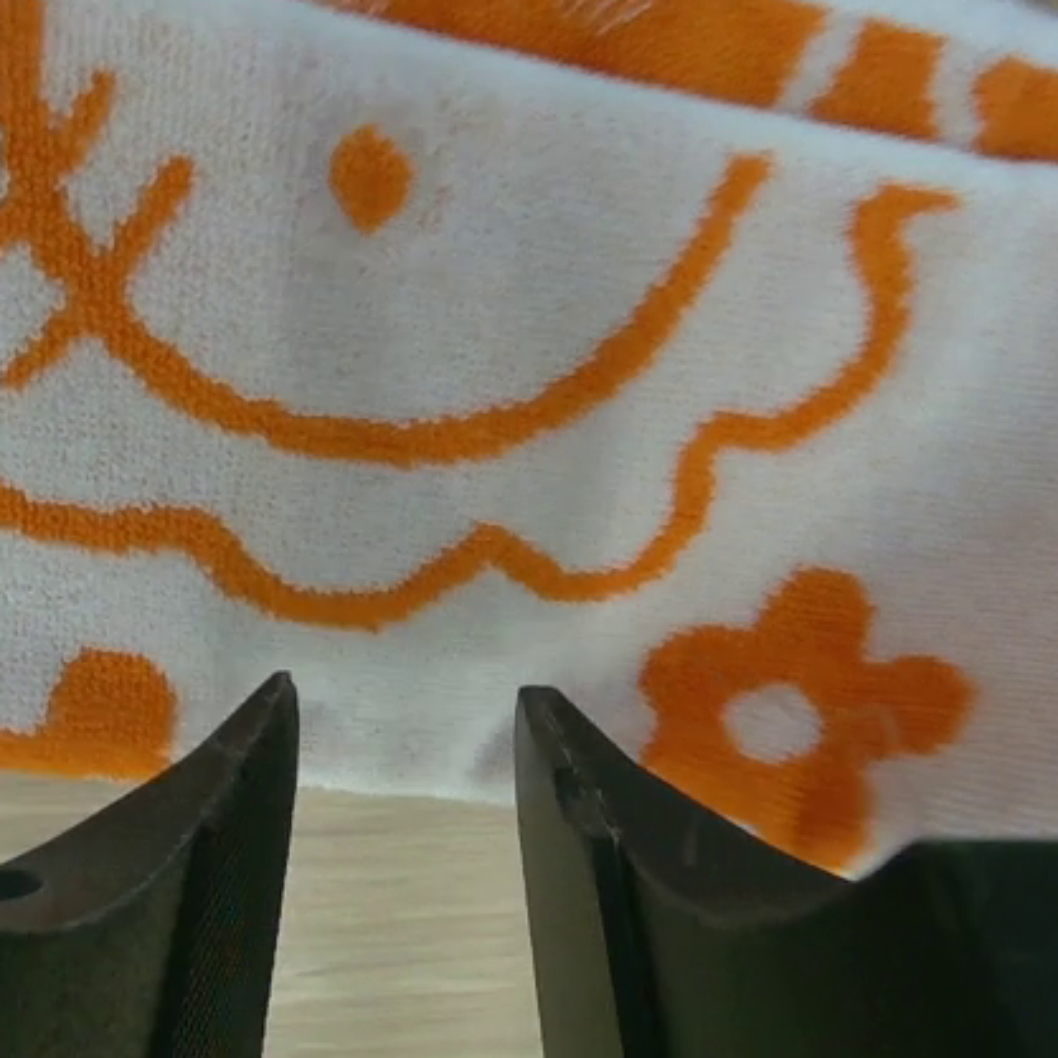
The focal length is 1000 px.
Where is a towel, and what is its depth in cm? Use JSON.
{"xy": [120, 346], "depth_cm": 13.9}
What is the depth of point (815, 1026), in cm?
4.8
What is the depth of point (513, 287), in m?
0.147
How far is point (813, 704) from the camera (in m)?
0.195
